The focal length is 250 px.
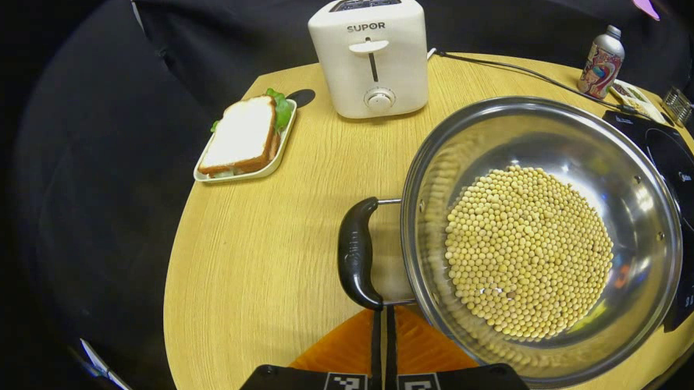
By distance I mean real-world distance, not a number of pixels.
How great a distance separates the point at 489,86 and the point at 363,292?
1.252ft

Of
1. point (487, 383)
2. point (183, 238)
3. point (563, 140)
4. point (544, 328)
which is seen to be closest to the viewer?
point (487, 383)

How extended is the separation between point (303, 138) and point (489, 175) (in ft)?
0.771

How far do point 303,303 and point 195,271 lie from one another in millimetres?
153

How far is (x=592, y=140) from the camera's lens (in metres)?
0.154

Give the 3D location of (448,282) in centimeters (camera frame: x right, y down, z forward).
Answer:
(8.1, 8.3, 18.1)

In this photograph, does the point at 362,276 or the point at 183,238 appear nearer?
the point at 362,276

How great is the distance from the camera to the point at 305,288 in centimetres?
21.5

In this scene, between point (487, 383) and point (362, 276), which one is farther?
point (362, 276)

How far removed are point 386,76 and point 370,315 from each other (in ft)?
0.844

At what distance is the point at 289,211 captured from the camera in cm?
26.5

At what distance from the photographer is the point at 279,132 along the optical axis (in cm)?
32.3

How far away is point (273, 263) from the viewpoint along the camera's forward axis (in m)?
0.237

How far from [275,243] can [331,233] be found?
0.204 feet

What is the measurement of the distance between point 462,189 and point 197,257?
12.40 inches

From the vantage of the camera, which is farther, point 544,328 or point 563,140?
point 563,140

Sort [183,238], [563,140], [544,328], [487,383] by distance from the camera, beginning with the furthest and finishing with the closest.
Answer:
[183,238]
[563,140]
[544,328]
[487,383]

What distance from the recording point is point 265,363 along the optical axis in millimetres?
180

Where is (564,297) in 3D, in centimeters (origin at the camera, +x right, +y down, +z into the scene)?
(18.3, 10.3, 13.7)

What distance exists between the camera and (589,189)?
0.566ft

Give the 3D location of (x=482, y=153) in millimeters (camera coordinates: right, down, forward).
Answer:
(129, -48, 212)

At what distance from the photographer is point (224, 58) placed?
19.75 inches

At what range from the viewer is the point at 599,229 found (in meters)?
0.153
